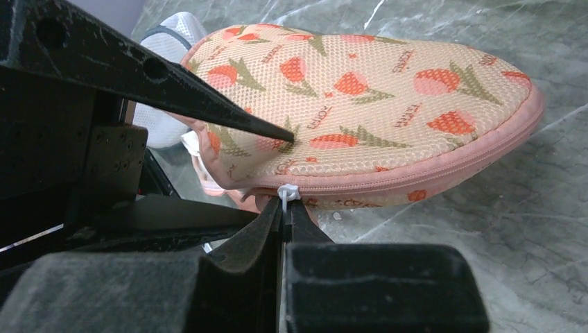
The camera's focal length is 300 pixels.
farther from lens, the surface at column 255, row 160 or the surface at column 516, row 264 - the surface at column 516, row 264
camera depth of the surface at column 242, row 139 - 6.6 inches
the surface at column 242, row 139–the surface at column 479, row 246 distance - 6.7 inches
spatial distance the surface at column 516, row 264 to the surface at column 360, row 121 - 5.6 inches
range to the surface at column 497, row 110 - 5.1 inches
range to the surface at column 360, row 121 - 5.9 inches
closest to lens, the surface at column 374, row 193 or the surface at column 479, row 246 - the surface at column 374, row 193
